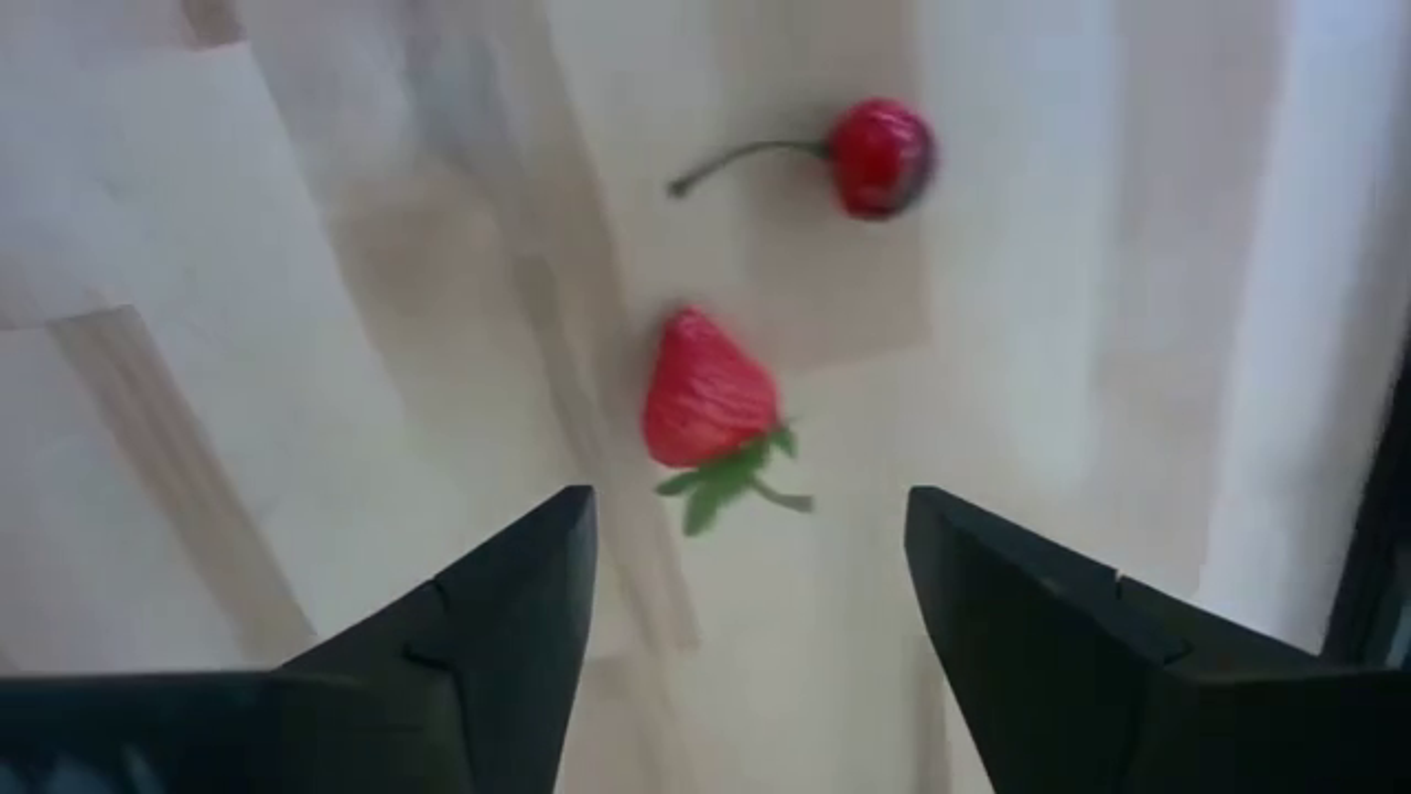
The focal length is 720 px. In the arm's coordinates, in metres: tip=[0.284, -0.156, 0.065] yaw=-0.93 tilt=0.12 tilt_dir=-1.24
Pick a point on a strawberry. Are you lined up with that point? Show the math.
Strawberry: at (711, 391)
Where the gripper would land: (715, 363)
Error right in the image ≈ 0.000 m
Error up in the image ≈ -0.007 m
Image right, in the arm's axes = (cos(yaw), sin(yaw)) = (cos(-0.93), sin(-0.93)) = (0.598, -0.802)
Image up, in the arm's axes = (-sin(yaw), cos(yaw)) = (0.802, 0.598)
Move = error right * image right + error up * image up = 0.000 * (0.598, -0.802) + (-0.007) * (0.802, 0.598) = (-0.006, -0.004) m
New position = tip + move = (0.284, -0.156) + (-0.006, -0.004) = (0.278, -0.160) m
Distance to move = sqrt((-0.006)^2 + (-0.004)^2) = 0.007 m
Lined up (within 0.02 m)? 0.007 < 0.02, so yes
